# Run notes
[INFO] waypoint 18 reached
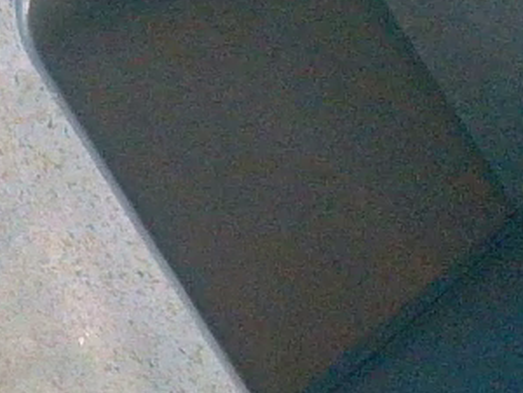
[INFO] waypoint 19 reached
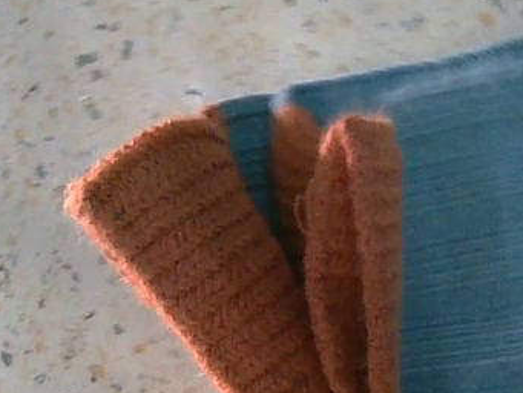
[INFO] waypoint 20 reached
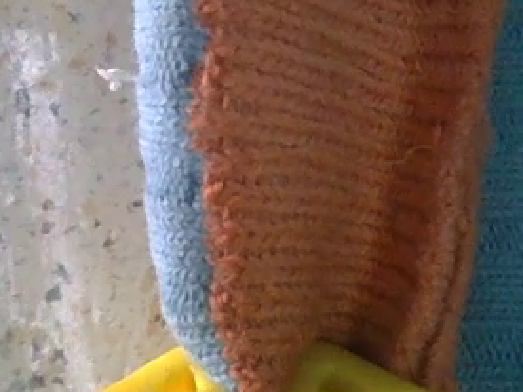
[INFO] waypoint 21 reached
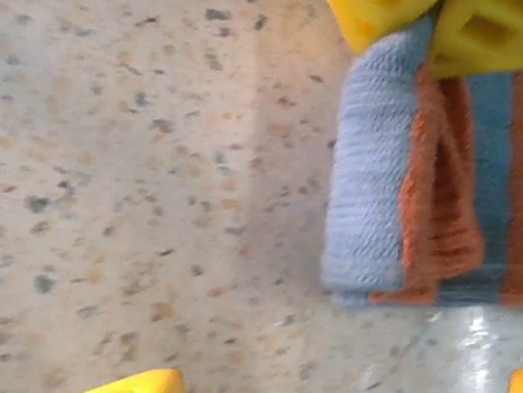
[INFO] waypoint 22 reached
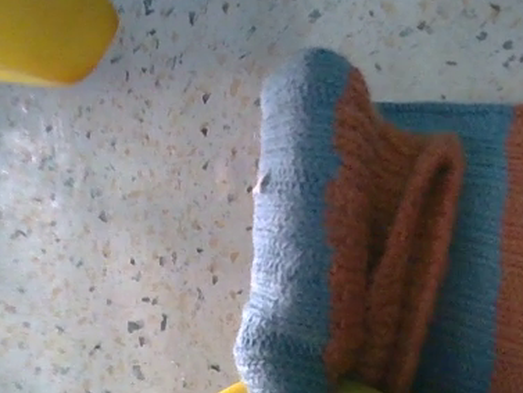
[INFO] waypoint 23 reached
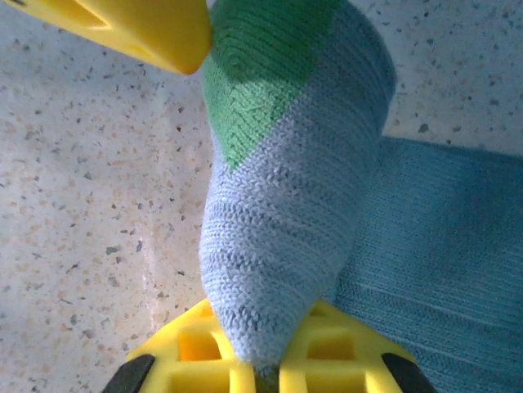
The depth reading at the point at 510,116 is 4.7 inches.
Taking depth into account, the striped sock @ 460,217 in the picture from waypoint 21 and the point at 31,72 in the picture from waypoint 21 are 3.8 inches apart.
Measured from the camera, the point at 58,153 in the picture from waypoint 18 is 11.4 inches away.
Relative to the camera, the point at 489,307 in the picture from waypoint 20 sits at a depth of 3.8 inches.
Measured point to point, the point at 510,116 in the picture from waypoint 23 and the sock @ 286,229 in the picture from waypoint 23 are 4.2 inches apart.
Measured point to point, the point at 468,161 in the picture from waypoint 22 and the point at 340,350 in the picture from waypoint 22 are 1.5 inches apart.
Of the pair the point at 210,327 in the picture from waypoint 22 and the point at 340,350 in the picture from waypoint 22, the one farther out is the point at 210,327 in the picture from waypoint 22.
